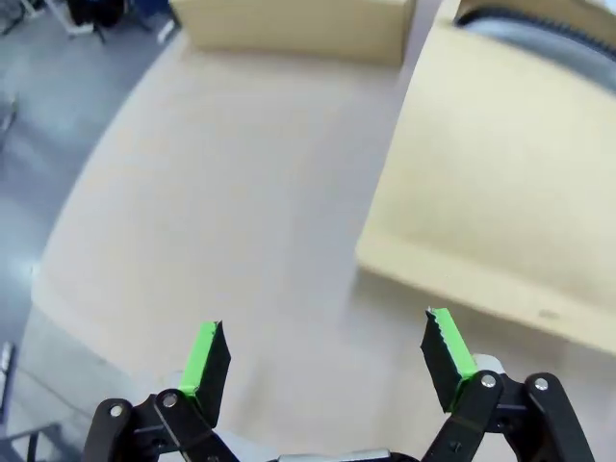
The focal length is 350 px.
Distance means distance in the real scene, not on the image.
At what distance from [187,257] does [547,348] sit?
1.009ft

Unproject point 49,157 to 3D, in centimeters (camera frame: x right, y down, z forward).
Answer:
(-134.5, -41.0, 143.4)

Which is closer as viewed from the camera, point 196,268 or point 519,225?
point 519,225

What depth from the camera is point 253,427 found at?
0.236m

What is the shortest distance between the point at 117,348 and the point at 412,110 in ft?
0.999

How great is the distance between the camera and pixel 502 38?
220mm

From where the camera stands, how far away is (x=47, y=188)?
136.5cm

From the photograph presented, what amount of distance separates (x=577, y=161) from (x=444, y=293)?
12.9 centimetres

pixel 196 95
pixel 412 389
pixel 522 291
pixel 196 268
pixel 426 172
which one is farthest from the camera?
pixel 196 95

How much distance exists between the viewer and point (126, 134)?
1.140ft

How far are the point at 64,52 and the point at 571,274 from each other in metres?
2.789

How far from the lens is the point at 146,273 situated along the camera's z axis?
28.9 cm

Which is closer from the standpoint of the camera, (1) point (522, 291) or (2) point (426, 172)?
(1) point (522, 291)

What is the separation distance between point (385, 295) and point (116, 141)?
1.074ft

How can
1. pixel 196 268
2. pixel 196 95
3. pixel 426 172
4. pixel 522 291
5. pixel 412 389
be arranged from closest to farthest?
pixel 522 291, pixel 426 172, pixel 412 389, pixel 196 268, pixel 196 95

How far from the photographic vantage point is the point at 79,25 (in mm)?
1708

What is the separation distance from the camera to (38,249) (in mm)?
1257

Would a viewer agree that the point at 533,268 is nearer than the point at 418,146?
Yes

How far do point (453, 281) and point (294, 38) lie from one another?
0.907 ft

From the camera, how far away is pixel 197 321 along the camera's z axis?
0.269 m

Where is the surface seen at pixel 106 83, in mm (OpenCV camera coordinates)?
(-1089, -826, 1541)

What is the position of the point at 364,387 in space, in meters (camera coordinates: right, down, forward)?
(0.041, 0.110, 0.235)

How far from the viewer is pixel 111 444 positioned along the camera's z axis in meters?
0.070
